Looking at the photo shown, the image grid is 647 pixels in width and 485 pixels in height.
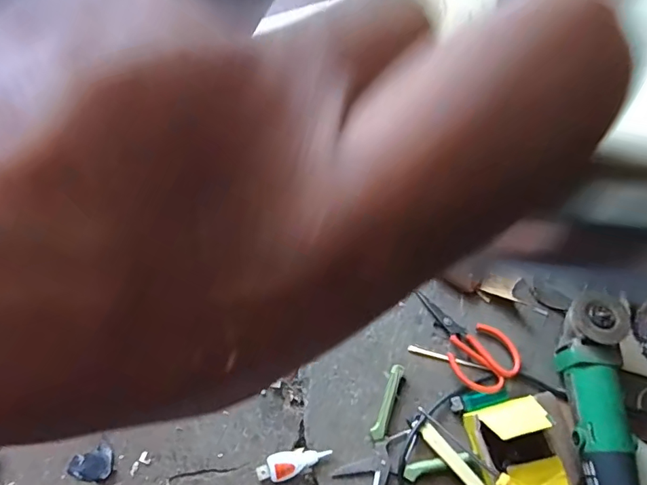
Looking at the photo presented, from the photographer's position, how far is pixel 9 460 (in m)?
0.565

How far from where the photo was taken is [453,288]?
0.690 meters

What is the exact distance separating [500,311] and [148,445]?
0.509 m

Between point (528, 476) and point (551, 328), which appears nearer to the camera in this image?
point (528, 476)

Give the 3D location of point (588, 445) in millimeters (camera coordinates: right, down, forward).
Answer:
(317, 244, 559)

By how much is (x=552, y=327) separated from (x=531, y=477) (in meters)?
0.218

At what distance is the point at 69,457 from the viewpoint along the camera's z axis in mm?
574

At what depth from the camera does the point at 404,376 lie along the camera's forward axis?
636 mm

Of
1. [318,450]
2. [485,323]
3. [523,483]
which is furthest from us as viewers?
[485,323]

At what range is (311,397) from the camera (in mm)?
623

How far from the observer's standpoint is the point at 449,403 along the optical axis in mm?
617

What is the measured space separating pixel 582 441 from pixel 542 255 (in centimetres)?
25.2

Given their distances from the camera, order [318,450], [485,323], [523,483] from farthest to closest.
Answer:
[485,323], [318,450], [523,483]

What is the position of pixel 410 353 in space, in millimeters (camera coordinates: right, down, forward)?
(120, 155, 649)

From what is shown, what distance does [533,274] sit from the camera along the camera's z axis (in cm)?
68.9

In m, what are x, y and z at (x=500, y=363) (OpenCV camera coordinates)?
(0.240, 0.166, 0.638)

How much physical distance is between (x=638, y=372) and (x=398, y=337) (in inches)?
13.41

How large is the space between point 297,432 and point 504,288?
35.7 centimetres

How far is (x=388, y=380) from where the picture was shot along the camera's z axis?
623 mm

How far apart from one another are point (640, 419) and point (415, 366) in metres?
0.318

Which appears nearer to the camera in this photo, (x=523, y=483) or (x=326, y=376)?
(x=523, y=483)

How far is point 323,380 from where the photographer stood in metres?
0.630

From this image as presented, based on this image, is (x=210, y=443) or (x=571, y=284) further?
(x=571, y=284)
